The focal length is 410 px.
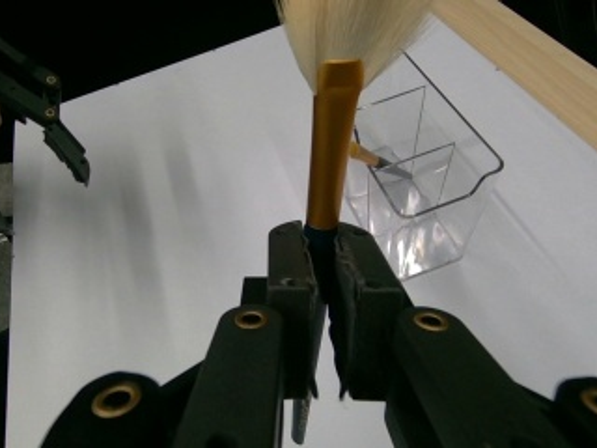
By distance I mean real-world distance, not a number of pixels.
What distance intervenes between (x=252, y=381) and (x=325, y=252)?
0.048 meters

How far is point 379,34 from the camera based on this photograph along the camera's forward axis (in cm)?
7.3

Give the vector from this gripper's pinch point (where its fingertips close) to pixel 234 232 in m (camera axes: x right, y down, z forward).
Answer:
(-0.057, 0.001, 0.230)

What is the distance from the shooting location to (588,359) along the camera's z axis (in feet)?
0.852

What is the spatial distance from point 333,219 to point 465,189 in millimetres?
196

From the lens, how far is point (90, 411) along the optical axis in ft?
0.170

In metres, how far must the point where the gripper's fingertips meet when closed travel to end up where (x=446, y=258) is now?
0.213

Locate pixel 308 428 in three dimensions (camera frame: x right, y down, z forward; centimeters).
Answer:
(0.6, 12.8, 25.4)

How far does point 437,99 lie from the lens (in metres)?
0.263

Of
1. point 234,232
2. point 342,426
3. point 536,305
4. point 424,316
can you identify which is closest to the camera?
point 424,316

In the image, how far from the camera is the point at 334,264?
9.4 cm

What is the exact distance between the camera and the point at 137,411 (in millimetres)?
52

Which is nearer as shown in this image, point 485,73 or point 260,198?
point 260,198

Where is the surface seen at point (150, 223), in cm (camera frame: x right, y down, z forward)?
(-13.4, -0.1, 35.9)

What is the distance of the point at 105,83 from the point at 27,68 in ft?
0.949

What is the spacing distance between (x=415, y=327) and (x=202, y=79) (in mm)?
453

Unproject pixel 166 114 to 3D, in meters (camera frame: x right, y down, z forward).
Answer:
(-0.144, -0.119, 0.435)

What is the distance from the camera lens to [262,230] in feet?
1.118

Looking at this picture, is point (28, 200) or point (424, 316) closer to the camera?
point (424, 316)

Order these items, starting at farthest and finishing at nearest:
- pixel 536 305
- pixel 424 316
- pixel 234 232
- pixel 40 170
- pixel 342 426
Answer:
pixel 40 170 > pixel 234 232 > pixel 536 305 > pixel 342 426 > pixel 424 316

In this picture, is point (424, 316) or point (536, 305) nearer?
point (424, 316)

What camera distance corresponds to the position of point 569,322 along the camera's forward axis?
0.273 meters

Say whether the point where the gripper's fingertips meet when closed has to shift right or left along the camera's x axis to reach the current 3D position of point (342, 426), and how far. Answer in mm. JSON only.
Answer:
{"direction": "right", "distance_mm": 24}

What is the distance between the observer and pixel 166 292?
31.9cm

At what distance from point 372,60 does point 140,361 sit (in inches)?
11.13

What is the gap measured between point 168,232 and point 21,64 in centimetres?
16.4

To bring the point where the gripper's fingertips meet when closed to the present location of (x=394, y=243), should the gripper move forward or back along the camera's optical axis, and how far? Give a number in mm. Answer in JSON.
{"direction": "forward", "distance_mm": 145}
